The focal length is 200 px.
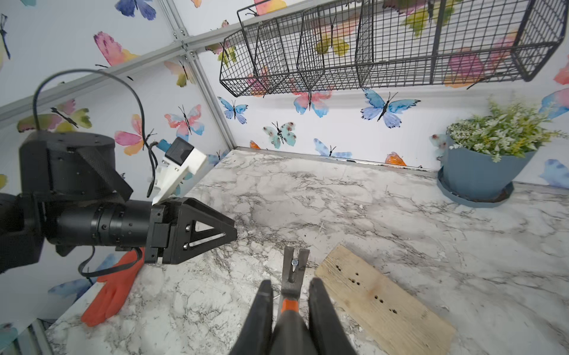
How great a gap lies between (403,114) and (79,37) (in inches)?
32.80

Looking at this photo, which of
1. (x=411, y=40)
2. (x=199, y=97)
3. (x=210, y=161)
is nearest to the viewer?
(x=411, y=40)

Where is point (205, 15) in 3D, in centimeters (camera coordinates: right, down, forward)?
(-24.2, -45.0, 59.6)

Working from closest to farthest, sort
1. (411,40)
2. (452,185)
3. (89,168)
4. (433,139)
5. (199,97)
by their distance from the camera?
(89,168) < (411,40) < (452,185) < (433,139) < (199,97)

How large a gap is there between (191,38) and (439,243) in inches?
33.33

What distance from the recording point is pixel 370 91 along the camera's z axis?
523 millimetres

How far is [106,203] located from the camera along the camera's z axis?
9.19 inches

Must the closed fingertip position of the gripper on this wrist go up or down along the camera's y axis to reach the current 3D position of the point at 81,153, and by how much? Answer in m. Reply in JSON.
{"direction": "up", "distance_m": 0.071}

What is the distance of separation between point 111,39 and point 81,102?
179mm

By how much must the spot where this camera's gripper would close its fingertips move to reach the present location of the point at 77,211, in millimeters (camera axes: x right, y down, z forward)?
(-232, -15, 125)

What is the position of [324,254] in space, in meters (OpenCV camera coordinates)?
(0.085, 0.161, 0.438)

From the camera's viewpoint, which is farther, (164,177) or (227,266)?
(227,266)

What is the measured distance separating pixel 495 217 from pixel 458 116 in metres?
0.216

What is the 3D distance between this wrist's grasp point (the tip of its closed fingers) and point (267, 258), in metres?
0.395

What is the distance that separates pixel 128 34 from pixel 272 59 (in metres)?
0.419

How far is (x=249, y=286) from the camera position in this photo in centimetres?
42.9

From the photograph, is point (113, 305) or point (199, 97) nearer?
point (113, 305)

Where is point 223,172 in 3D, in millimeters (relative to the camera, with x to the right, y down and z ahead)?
(-243, -14, 776)

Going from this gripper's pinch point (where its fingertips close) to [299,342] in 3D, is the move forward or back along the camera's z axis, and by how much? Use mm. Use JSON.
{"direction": "back", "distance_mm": 33}

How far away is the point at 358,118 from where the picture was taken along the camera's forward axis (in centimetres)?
58.3

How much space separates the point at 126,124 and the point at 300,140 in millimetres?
554

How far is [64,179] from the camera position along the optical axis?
200 millimetres

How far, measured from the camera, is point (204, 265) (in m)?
0.495

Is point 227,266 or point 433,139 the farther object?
point 433,139

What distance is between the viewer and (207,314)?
1.346 feet

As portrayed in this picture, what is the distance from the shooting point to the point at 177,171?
0.831 ft

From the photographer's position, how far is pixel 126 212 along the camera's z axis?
0.234m
